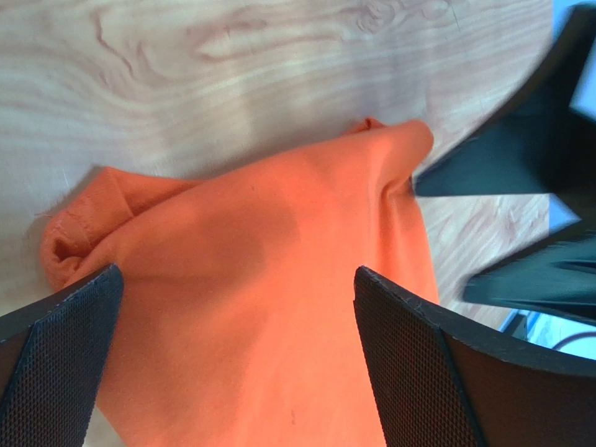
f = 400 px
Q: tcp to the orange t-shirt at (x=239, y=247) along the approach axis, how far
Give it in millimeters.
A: about 23 mm
